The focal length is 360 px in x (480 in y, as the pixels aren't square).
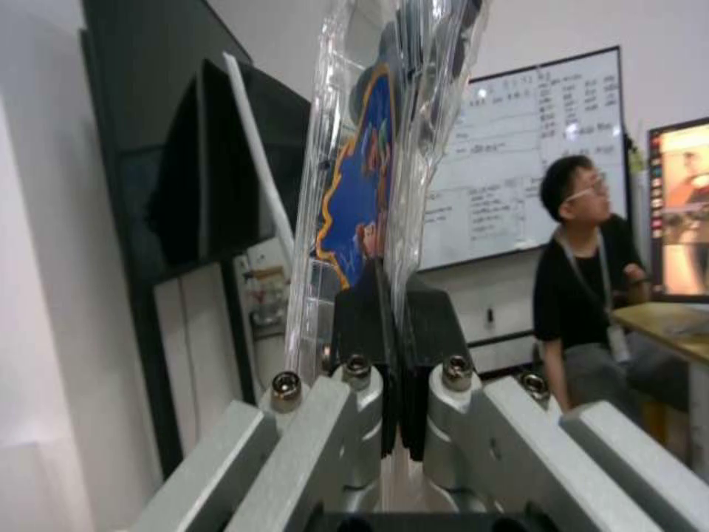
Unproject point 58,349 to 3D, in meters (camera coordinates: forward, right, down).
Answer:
(0.671, -0.567, 0.117)

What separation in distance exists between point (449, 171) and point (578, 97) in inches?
34.40

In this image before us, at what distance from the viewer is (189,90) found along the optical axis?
0.895 m

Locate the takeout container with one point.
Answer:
(377, 147)

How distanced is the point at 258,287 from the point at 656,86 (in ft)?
8.466

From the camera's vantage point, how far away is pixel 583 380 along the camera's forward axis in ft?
4.868

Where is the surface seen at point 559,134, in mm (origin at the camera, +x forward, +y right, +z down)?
(2318, 1317, -647)

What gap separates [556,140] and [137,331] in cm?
247.0

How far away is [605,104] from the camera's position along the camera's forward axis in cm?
226.2

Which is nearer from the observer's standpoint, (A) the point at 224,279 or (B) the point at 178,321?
(B) the point at 178,321

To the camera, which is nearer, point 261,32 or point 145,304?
point 145,304

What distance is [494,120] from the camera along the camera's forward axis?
7.722ft

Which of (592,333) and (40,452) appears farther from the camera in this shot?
(592,333)

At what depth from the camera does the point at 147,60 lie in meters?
0.758

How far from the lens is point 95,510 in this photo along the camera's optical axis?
0.709 metres

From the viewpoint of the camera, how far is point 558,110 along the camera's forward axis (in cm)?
230.3

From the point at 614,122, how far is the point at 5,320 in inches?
114.41

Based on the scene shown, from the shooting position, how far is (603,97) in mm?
2258
